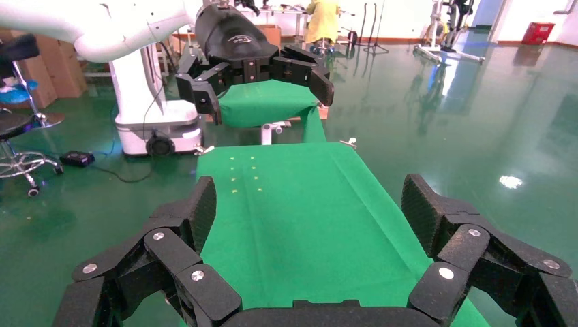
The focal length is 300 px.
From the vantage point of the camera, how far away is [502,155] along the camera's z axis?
236.3cm

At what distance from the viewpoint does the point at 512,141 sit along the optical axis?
2549mm

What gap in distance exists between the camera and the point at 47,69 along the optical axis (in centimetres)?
300.2

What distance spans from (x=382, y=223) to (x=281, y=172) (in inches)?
13.72

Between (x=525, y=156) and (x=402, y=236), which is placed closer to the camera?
(x=402, y=236)

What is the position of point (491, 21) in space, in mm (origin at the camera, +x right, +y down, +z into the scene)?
(3651, -2645, 5349)

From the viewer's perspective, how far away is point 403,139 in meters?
2.569

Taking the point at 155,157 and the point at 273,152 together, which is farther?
the point at 155,157

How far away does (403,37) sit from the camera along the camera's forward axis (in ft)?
16.973

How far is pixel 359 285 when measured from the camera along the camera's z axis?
61.3 cm

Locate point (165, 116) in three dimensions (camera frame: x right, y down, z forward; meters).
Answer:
(-0.870, -0.348, 2.064)

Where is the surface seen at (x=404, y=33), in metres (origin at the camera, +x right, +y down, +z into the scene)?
(1.975, -2.316, 5.138)

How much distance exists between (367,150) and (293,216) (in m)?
1.781

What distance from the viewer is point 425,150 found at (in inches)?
95.63

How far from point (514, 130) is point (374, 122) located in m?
1.277

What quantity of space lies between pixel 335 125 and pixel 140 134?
1.659 metres

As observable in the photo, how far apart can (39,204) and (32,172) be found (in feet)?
1.436

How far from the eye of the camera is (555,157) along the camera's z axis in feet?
7.676

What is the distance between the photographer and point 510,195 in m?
1.961

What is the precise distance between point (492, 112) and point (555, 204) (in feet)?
4.642

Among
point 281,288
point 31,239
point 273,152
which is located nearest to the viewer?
point 281,288

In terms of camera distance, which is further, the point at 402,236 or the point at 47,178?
the point at 47,178

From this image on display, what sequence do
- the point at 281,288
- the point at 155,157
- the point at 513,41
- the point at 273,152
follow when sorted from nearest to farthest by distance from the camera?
the point at 281,288
the point at 273,152
the point at 155,157
the point at 513,41
